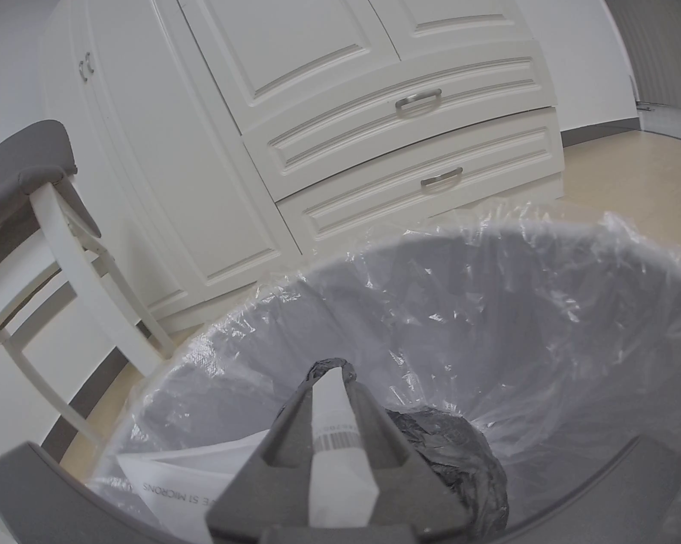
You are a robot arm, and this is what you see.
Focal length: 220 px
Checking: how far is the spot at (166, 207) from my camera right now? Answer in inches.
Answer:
approx. 20.8 inches
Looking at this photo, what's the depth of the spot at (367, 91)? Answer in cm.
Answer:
approx. 38.9 centimetres
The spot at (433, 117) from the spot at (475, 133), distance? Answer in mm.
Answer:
approx. 114 millimetres
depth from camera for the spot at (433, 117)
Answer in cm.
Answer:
approx. 40.7 centimetres
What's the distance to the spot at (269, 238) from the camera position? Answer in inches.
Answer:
approx. 22.6 inches
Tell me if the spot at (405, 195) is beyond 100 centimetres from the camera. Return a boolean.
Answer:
false
